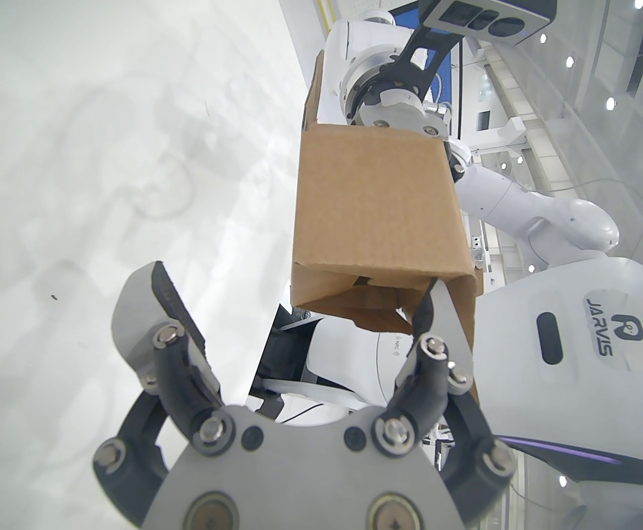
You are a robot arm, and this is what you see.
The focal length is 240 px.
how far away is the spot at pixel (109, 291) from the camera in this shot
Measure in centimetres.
about 20.3 cm
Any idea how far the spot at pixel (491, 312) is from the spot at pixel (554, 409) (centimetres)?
about 15.2 cm
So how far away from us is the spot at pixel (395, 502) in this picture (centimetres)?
about 4.5 cm
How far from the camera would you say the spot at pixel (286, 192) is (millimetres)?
about 482 mm
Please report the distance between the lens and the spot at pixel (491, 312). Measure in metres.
about 0.373 m
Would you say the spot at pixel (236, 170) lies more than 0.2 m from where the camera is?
yes
